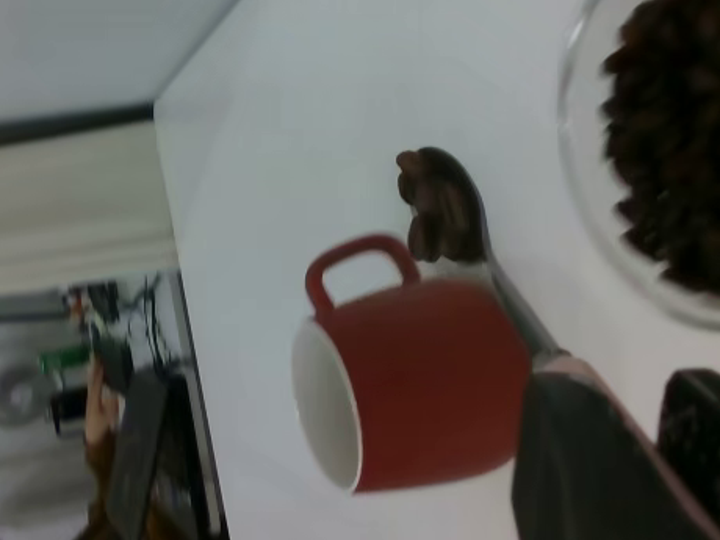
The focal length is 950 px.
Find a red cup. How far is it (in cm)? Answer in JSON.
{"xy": [410, 373], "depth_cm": 38.9}
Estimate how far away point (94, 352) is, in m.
2.558
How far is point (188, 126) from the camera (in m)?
0.926
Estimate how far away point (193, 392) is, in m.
1.507
